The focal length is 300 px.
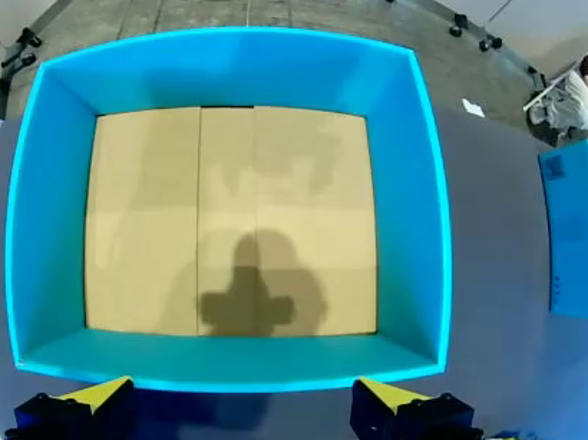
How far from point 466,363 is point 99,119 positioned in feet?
2.05

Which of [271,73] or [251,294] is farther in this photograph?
[251,294]

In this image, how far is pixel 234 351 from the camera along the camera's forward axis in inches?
10.30

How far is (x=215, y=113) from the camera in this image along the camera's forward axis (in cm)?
35.5

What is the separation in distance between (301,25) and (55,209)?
153.1 centimetres

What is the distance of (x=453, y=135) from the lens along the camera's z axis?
0.42 m

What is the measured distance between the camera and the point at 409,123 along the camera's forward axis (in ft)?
0.91

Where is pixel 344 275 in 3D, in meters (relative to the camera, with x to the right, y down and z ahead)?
(0.061, 0.064, 0.350)

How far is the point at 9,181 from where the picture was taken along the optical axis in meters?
0.30

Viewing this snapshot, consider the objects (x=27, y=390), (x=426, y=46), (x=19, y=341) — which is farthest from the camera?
(x=426, y=46)

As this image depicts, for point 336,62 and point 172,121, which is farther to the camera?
point 172,121

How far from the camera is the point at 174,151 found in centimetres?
33.9

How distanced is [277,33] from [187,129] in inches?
6.66

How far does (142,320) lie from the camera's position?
30.2 centimetres

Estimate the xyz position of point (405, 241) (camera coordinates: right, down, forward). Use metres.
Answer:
(0.114, 0.019, 0.297)

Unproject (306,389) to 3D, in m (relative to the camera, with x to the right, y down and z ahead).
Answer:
(0.012, 0.119, 0.193)

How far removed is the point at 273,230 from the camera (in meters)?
0.34

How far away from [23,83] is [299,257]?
1851 millimetres

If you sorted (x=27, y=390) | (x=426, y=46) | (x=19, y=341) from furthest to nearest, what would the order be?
1. (x=426, y=46)
2. (x=27, y=390)
3. (x=19, y=341)

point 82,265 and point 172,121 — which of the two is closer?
point 82,265

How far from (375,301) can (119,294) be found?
0.31 m

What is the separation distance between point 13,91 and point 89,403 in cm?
196.9

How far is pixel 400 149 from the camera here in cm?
30.1
